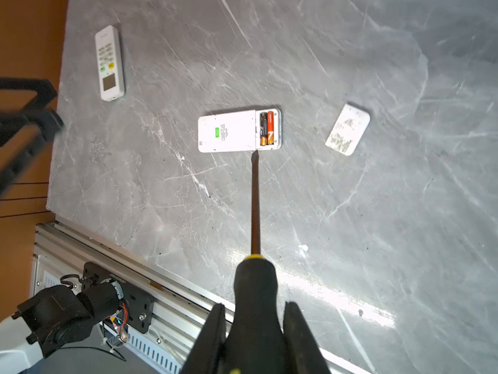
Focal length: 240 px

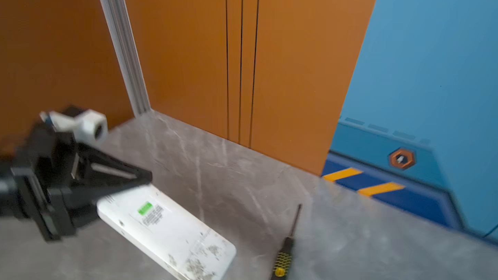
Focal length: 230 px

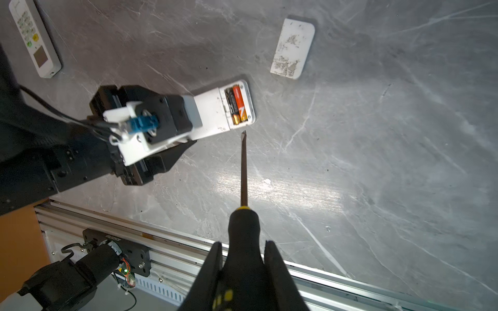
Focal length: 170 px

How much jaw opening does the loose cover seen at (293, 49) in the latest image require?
about 36 millimeters
